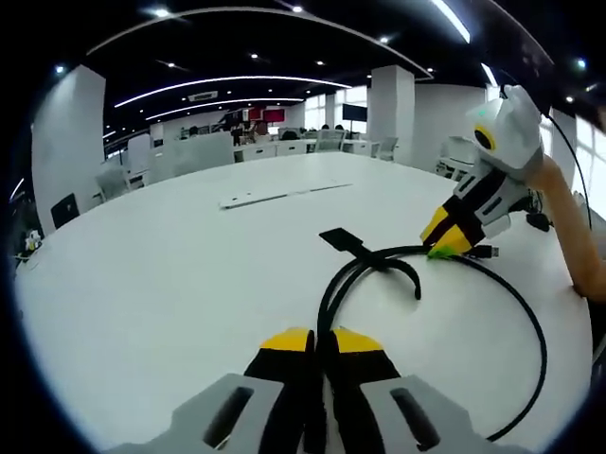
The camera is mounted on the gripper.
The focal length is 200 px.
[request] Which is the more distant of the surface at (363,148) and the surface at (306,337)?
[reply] surface at (363,148)
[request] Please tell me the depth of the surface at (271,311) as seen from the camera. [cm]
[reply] 14.2
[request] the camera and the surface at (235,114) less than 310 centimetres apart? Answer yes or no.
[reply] no
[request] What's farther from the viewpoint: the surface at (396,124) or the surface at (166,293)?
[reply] surface at (396,124)
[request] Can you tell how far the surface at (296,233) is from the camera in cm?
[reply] 25.0
